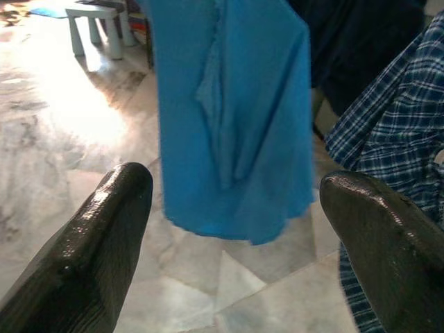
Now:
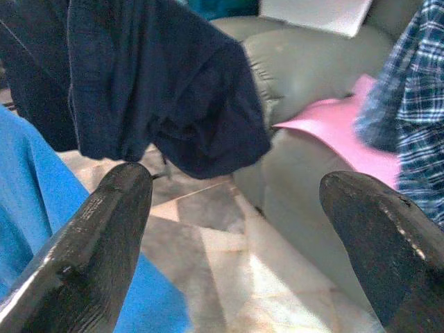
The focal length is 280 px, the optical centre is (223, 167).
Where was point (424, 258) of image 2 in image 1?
on the gripper
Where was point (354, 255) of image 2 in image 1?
on the gripper
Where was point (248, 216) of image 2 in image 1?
hidden
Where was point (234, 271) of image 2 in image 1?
hidden
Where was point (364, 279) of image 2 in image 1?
on the gripper
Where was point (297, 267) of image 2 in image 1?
hidden
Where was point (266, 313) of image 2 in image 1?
hidden
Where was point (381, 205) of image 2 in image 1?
on the gripper
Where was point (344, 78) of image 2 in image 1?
out of view
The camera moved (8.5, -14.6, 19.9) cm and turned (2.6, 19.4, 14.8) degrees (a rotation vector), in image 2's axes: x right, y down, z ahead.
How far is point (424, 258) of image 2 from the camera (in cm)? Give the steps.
In image 1: it moves with the camera, so can't triangulate
Depth ≈ 5.8 cm
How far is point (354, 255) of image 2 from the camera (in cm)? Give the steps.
In image 1: it moves with the camera, so can't triangulate
Depth ≈ 8.5 cm
